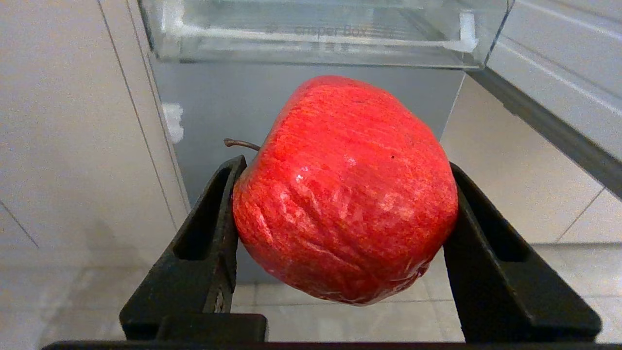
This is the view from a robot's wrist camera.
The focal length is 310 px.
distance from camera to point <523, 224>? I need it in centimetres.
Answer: Point <523, 224> sits about 110.1 centimetres away.
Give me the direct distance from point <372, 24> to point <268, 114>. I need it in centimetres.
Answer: Somewhere around 27.5 centimetres.
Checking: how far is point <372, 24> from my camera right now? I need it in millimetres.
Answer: I'd say 522 millimetres.
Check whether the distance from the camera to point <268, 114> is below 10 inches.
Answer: No
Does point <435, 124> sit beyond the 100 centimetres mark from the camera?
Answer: No
